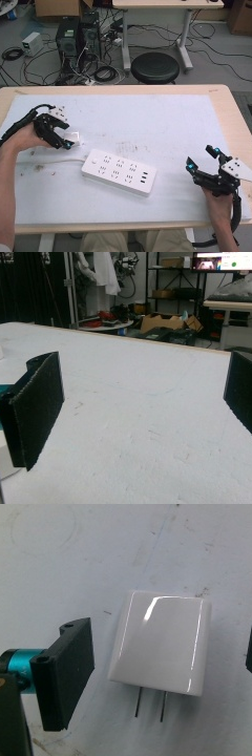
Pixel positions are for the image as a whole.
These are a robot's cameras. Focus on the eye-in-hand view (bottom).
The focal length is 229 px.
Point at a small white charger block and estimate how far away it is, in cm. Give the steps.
Location: (159, 643)
Edge pixels: (154, 687), (167, 595)
Apparent size = √((167 - 154)² + (687 - 595)²) = 93 px
Actual size ≈ 4.6 cm
Depth = focal length · actual size / apparent size = 229 · 4.6 / 93 = 11.3 cm
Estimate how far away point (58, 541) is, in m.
0.166
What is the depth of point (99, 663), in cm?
14.1
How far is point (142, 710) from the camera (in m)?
0.132
